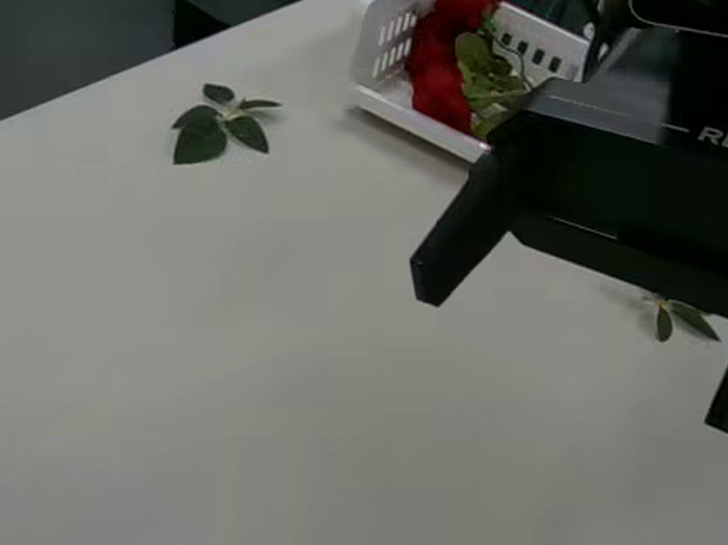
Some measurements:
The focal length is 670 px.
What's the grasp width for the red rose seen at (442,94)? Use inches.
2.3 inches
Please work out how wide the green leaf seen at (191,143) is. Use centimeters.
5.2 centimeters
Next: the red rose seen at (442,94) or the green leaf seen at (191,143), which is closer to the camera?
the green leaf
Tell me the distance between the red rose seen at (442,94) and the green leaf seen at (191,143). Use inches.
11.0 inches
